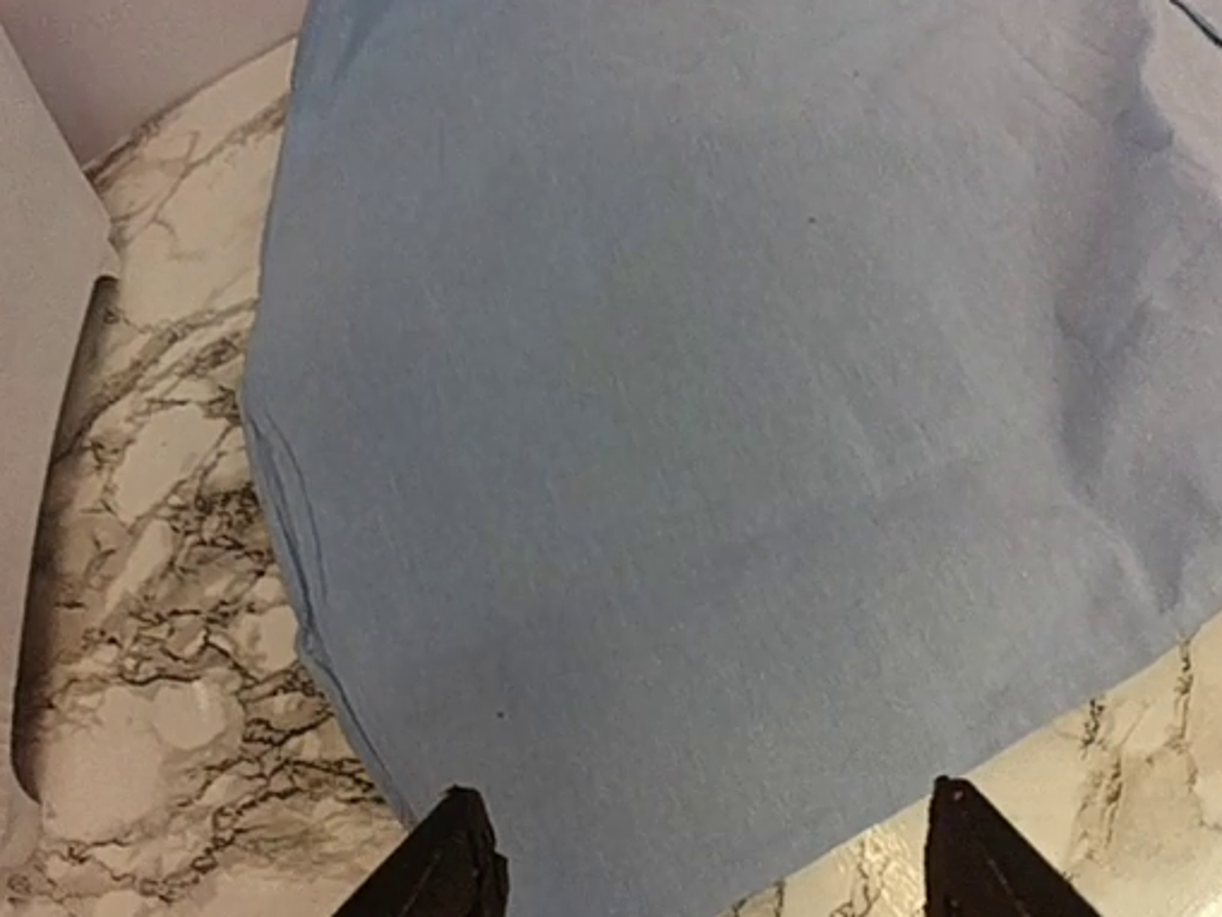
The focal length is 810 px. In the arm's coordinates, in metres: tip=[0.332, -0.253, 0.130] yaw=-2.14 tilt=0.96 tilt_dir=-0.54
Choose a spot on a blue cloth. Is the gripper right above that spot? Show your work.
Blue cloth: pixel (822, 313)
Going straight down, the gripper lands at: (732, 832)
Gap right in the picture ≈ 0.034 m
Gap up in the picture ≈ 0.166 m
Picture right, in the arm's axes = (cos(yaw), sin(yaw)) = (cos(-2.14), sin(-2.14)) = (-0.539, -0.842)
Picture up, in the arm's axes = (-sin(yaw), cos(yaw)) = (0.842, -0.539)
Move = gap right × picture right + gap up × picture up = 0.034 × (-0.539, -0.842) + 0.166 × (0.842, -0.539) = (0.121, -0.118) m
Target = tip + move = (0.332, -0.253) + (0.121, -0.118) = (0.453, -0.371) m
Length of the move = √(0.121² + (-0.118)²) = 0.169 m
Lined up (within 0.02 m)? 0.169 ≥ 0.02, so no
